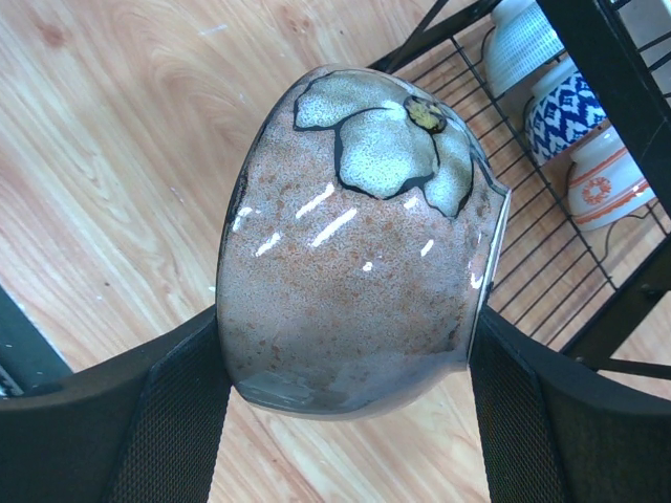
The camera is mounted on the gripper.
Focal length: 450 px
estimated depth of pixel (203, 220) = 33.1 centimetres
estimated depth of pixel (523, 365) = 8.8 centimetres
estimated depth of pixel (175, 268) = 32.3 centimetres
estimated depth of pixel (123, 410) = 8.0 centimetres
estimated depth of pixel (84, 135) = 31.6 centimetres
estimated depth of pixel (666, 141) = 13.6 centimetres
